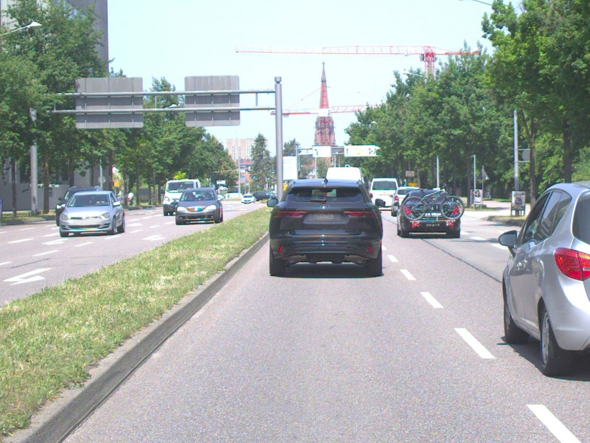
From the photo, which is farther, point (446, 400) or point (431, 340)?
point (431, 340)

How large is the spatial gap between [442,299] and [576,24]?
1032 inches

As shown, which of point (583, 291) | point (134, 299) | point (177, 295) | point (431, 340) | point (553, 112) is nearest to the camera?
point (583, 291)

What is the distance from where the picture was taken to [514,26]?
193ft

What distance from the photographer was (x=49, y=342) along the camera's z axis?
503 inches

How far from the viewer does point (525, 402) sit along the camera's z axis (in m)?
11.3

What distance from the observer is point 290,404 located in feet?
36.5

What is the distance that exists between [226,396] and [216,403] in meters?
0.31

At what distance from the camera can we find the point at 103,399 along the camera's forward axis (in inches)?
416

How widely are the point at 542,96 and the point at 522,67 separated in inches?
52.0

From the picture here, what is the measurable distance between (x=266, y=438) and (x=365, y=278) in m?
16.5

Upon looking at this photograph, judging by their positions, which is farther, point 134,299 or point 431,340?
point 134,299

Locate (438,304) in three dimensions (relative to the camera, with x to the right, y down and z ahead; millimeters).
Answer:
(1863, 1069, 20449)

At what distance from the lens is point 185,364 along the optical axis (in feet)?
44.6

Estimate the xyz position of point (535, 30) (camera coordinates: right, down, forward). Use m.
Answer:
(7.55, -5.95, 49.45)

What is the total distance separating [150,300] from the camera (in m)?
17.9

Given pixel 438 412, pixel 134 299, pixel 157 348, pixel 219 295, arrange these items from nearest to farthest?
pixel 438 412 < pixel 157 348 < pixel 134 299 < pixel 219 295

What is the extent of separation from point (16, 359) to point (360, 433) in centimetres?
308

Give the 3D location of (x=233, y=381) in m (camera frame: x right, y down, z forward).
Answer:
(-0.49, 1.25, 12.52)

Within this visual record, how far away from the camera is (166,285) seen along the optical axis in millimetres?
20364

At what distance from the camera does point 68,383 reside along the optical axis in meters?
10.3

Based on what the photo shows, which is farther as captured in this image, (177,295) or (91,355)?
(177,295)

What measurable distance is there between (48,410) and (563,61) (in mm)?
48012
